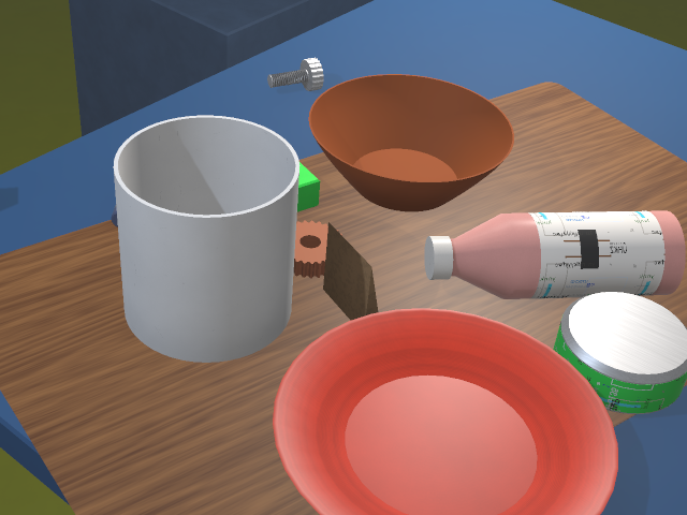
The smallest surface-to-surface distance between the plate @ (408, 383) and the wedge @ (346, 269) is 0.005 metres.
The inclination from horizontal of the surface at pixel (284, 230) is 90°.
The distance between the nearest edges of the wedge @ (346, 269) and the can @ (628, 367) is 0.114 metres.
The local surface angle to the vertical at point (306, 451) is 63°.
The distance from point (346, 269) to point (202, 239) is 0.122 metres.
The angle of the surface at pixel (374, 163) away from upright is 90°.
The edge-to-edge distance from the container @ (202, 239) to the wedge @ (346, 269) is 0.024 metres.
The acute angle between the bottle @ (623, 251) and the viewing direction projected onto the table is 79°.
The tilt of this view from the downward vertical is 52°.
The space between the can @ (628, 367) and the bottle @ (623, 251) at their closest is 0.012 metres.
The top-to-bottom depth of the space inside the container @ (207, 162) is 0.108 metres.
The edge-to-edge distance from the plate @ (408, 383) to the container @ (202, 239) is 0.034 metres.
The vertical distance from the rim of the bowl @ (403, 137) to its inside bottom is 0.050 metres.
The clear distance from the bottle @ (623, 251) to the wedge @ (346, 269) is 0.048 metres.
